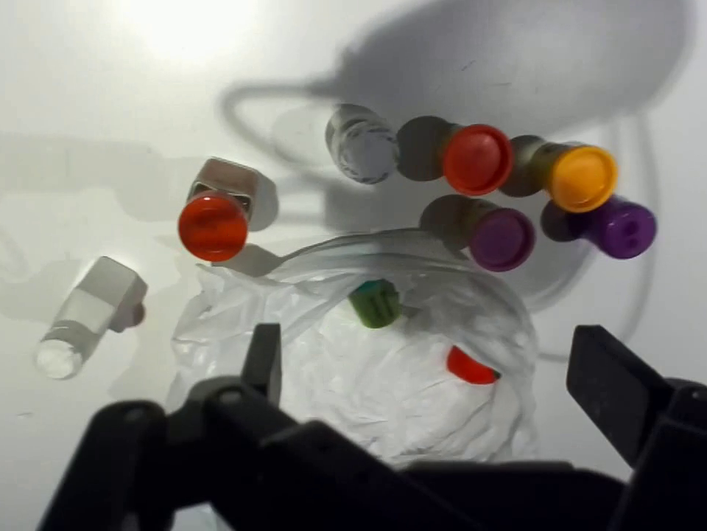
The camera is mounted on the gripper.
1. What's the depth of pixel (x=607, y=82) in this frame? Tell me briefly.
Pixel (x=607, y=82) is at a depth of 17.3 in.
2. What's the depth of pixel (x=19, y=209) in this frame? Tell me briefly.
Pixel (x=19, y=209) is at a depth of 16.7 in.
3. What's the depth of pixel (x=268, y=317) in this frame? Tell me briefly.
Pixel (x=268, y=317) is at a depth of 15.6 in.
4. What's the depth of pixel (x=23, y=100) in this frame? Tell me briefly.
Pixel (x=23, y=100) is at a depth of 15.5 in.
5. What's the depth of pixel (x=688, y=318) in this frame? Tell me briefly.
Pixel (x=688, y=318) is at a depth of 21.4 in.
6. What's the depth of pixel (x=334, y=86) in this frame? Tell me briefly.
Pixel (x=334, y=86) is at a depth of 16.4 in.
